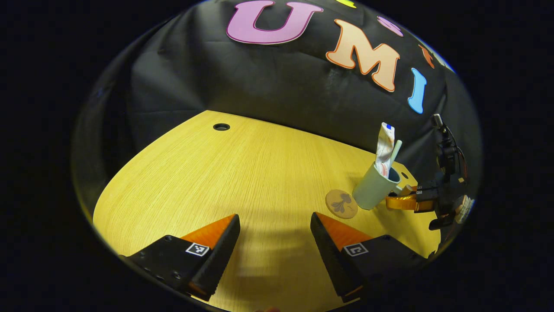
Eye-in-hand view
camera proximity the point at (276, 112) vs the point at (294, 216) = The point at (294, 216)
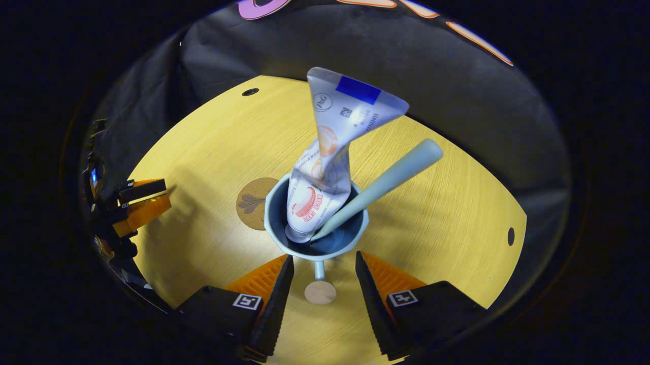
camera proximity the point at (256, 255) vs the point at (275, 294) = The point at (275, 294)
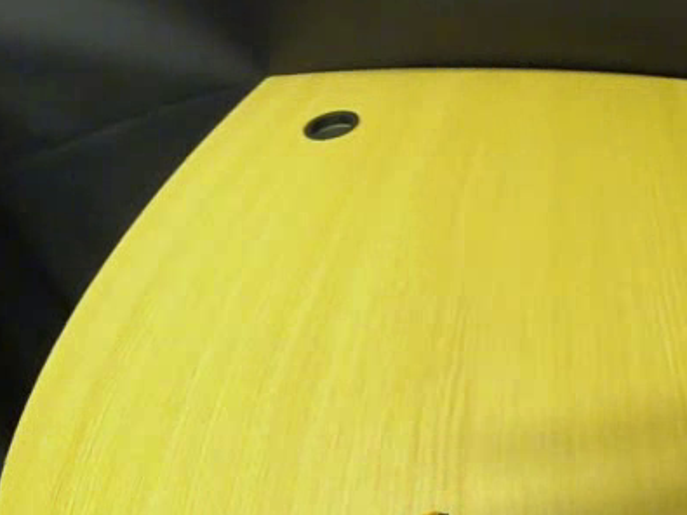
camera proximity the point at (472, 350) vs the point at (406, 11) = The point at (472, 350)
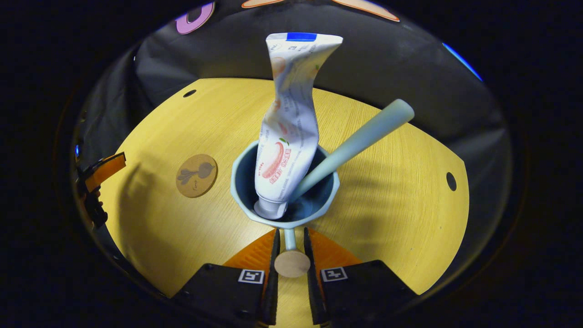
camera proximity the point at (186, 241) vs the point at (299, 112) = The point at (299, 112)
